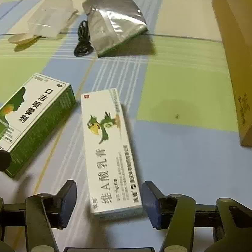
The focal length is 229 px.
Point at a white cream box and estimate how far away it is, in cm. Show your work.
Location: (109, 152)
Edge pixels: (84, 156), (130, 149)
Apparent span = √((130 − 84)² + (156 − 149)²) = 47 px
Actual span ≈ 3.5 cm
Depth = focal length × actual span ÷ apparent span = 229 × 3.5 ÷ 47 = 17.1 cm
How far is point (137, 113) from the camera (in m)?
0.248
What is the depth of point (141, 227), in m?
0.178
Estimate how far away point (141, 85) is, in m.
0.272
